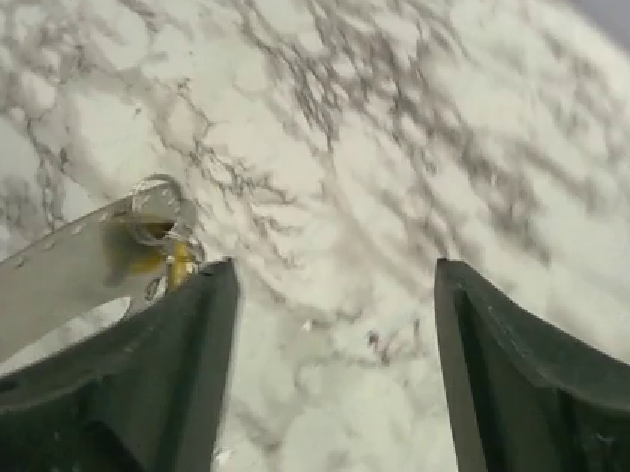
Q1. Between the surface at <479, 306> and the surface at <11, 412>, which is nearer the lens?
[1] the surface at <479, 306>
[2] the surface at <11, 412>
A1. 2

Q2. Assess if the surface at <452, 340> is at a larger distance from the camera than the surface at <381, 23>.
[1] No
[2] Yes
A2. 1

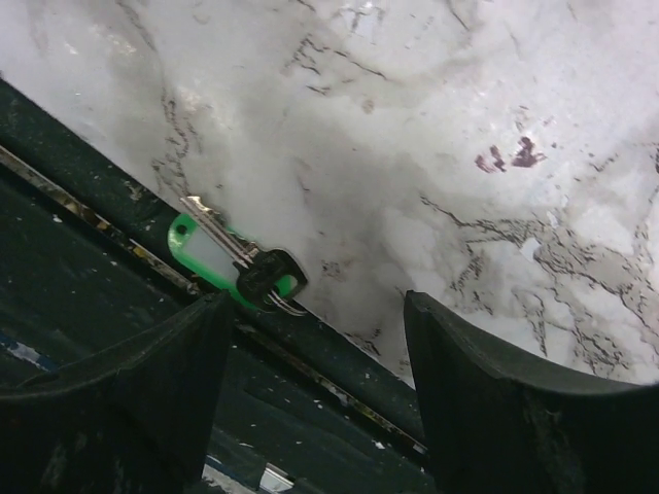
Q3. Between the surface at <110, 31> and the surface at <57, 339>, which is nearer the lens?
[1] the surface at <110, 31>
[2] the surface at <57, 339>
A3. 1

Q4. Assess if the bright green tag at pixel <219, 257> is at a larger distance from the camera than the surface at <293, 53>.
[1] No
[2] Yes
A4. 2

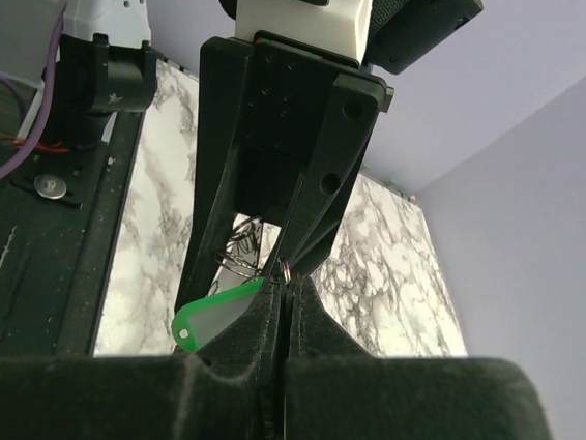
Q5. Between the surface at <53, 139> and the green key at pixel <218, 317>, which is nearer the lens?
[1] the surface at <53, 139>
[2] the green key at pixel <218, 317>
A5. 2

Q6. Assess if the surface at <149, 124> is at a larger distance from the camera than the surface at <311, 52>.
[1] Yes
[2] No
A6. 1

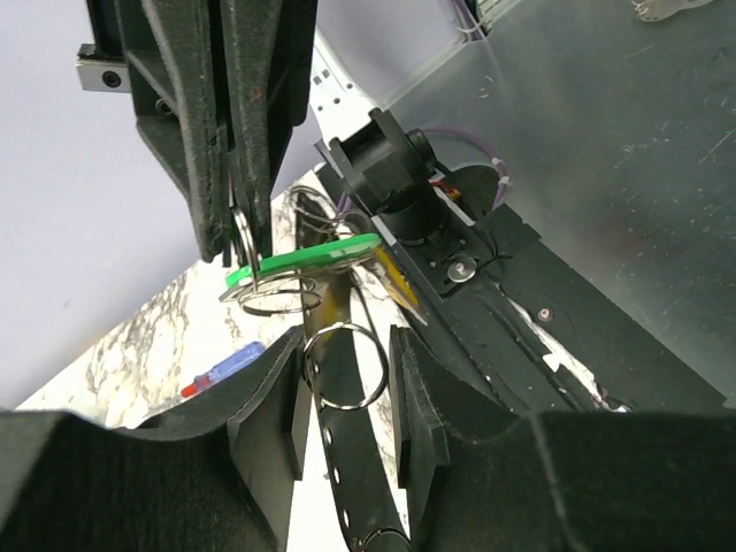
Q7. Between the green key at pixel <305, 260> and the surface at <514, 29>, which is nearer the lens?
[1] the green key at pixel <305, 260>
[2] the surface at <514, 29>
A7. 1

Q8. Assess if the surface at <625, 480> is at a larger distance from the camera than the surface at <489, 67>.
[1] Yes
[2] No
A8. 2

